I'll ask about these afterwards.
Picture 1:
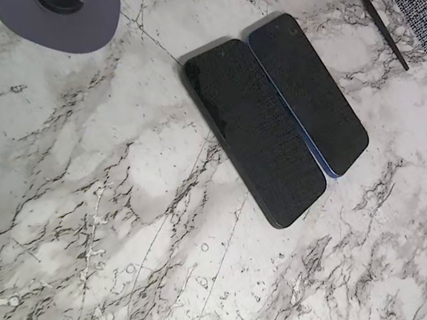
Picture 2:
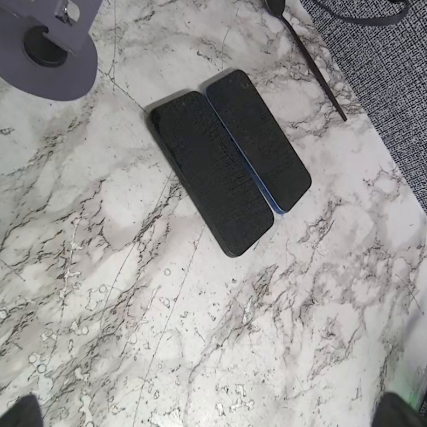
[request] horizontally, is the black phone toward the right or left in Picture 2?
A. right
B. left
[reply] A.
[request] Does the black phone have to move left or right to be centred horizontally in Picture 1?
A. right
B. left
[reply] B.
